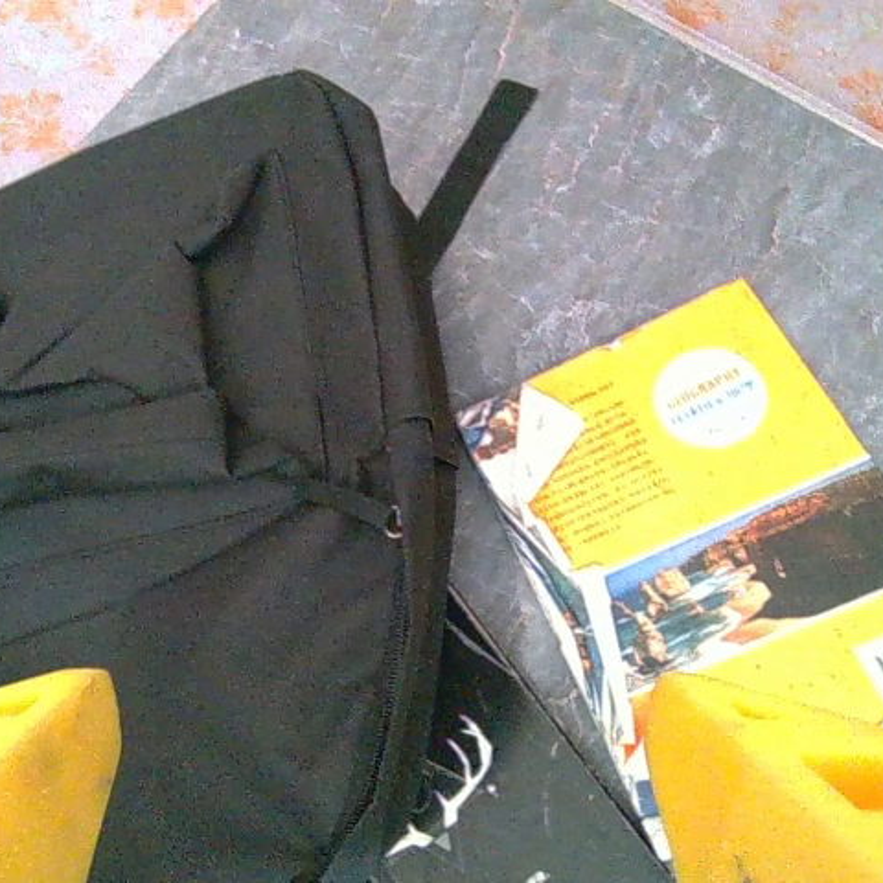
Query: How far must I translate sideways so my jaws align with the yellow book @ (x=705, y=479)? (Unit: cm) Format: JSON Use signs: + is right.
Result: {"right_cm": 15.2}
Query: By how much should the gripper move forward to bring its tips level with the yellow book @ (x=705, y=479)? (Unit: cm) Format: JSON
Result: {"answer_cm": 22.5}
